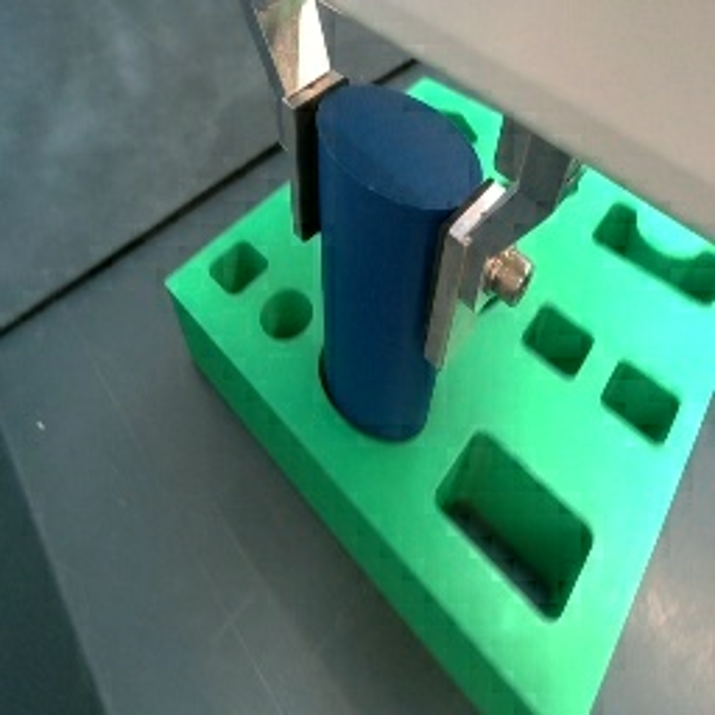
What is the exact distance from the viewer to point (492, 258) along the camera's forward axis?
0.107 meters

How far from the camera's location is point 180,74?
1.087 ft

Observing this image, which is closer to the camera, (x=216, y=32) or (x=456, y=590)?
(x=456, y=590)

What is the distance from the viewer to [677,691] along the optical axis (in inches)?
7.00

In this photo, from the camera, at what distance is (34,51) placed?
0.281m

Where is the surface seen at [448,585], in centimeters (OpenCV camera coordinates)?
(3.5, 5.9, 15.3)

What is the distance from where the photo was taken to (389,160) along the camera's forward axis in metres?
0.119

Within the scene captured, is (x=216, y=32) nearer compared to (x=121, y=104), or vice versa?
(x=121, y=104)

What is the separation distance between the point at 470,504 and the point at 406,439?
0.060 meters

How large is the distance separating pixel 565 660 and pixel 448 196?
117 mm

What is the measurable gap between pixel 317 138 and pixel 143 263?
0.742 ft

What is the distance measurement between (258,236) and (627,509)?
0.664 ft

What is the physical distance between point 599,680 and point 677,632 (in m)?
0.082

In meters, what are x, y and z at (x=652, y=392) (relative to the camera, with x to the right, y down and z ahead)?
(0.138, 0.011, 0.197)

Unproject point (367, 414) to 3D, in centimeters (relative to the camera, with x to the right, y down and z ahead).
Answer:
(0.7, 1.6, 16.8)

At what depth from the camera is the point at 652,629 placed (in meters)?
0.189

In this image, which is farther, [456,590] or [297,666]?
[297,666]

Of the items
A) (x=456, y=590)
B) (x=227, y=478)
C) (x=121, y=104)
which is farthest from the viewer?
(x=121, y=104)

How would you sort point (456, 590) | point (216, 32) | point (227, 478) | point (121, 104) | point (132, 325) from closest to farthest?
1. point (456, 590)
2. point (227, 478)
3. point (132, 325)
4. point (121, 104)
5. point (216, 32)

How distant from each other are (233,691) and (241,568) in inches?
1.55

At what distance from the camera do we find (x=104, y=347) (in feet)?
0.907

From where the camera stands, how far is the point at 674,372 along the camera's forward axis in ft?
0.635

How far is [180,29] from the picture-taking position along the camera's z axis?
1.077 feet
